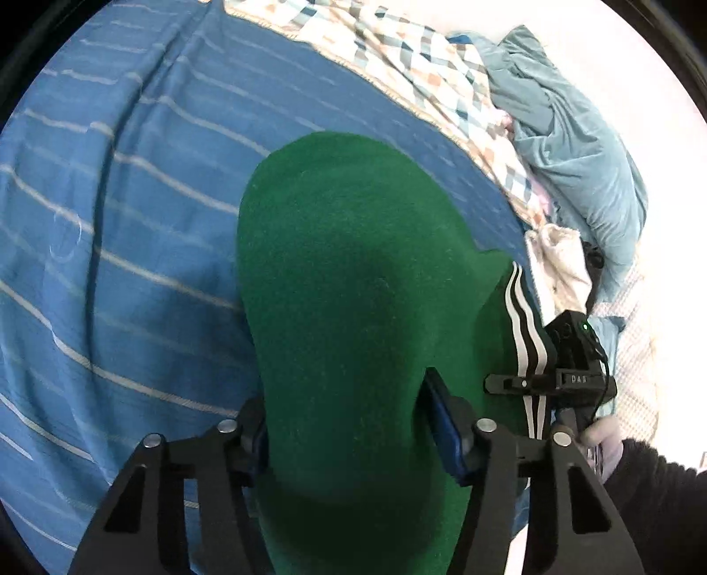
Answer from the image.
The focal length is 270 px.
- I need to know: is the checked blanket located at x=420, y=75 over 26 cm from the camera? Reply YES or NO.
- YES
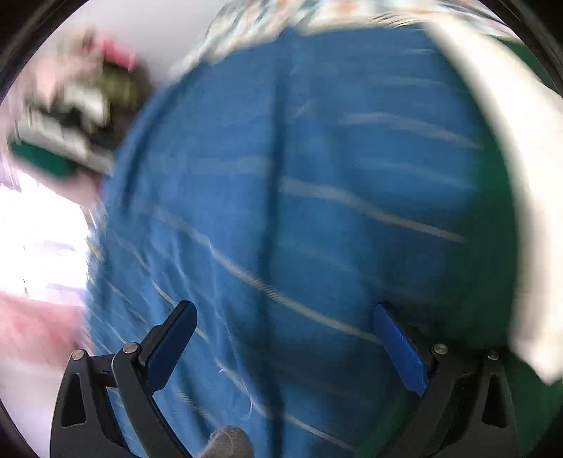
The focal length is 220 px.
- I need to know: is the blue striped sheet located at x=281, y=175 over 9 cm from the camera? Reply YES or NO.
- YES
